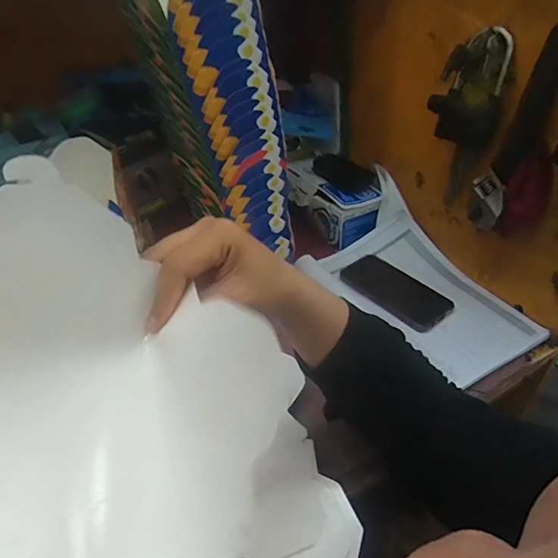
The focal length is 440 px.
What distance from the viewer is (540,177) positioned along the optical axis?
495mm

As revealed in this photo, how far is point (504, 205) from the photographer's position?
55.0 centimetres

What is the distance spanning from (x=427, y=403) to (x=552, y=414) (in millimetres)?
981

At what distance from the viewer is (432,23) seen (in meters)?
0.573

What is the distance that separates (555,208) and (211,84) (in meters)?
0.408

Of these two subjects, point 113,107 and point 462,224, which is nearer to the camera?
point 462,224

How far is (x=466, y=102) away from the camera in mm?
542

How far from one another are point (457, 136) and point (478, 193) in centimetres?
7.9

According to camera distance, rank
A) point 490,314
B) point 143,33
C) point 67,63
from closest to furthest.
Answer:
1. point 143,33
2. point 490,314
3. point 67,63

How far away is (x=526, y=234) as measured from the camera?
0.556 m

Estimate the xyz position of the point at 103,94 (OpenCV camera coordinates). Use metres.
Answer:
(-0.291, -0.307, 0.735)

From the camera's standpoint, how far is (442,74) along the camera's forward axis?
0.568 m

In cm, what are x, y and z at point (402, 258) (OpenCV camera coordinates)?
(19.5, -3.2, 70.0)

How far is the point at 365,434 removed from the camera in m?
0.483

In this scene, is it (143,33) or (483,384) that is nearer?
(143,33)

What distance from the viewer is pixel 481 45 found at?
1.715 ft

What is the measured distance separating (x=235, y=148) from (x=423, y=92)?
0.316 metres

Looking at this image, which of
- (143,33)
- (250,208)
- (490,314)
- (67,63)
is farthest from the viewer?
(67,63)

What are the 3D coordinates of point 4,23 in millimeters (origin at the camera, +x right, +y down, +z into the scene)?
(-418, -391, 677)

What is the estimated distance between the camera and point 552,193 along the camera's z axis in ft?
1.636

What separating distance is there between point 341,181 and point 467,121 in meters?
0.246

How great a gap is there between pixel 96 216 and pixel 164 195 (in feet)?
1.783

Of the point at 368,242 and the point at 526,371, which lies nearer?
the point at 526,371
